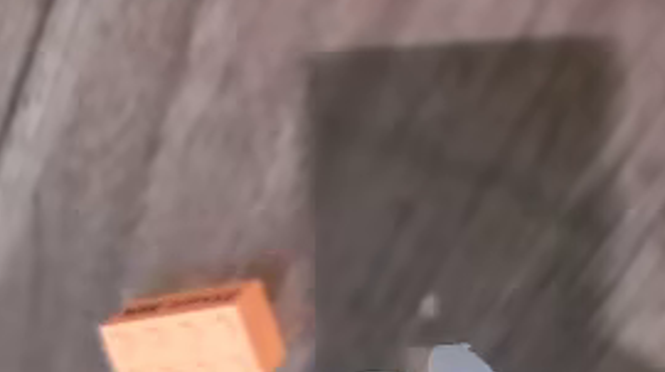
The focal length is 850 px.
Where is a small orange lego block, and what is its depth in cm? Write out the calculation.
Pixel: (188, 343)
Edges: (110, 358), (277, 329)
Size in the image = √((277 - 110)² + (358 - 329)²) = 169 px
Actual size ≈ 3.8 cm
Distance from the camera = focal length · actual size / size in the image = 850 · 3.8 / 169 = 19.1 cm
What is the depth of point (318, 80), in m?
0.17
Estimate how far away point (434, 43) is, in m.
0.15
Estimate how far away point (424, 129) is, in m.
0.16
